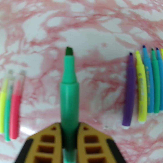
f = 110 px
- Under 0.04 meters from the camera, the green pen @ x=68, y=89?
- nope
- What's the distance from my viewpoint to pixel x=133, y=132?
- 0.153 meters, roughly.
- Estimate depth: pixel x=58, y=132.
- Pixel x=58, y=132 sits about 0.072 meters away.
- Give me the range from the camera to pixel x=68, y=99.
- Depth: 0.074 meters.
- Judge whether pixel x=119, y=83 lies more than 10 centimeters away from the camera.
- yep
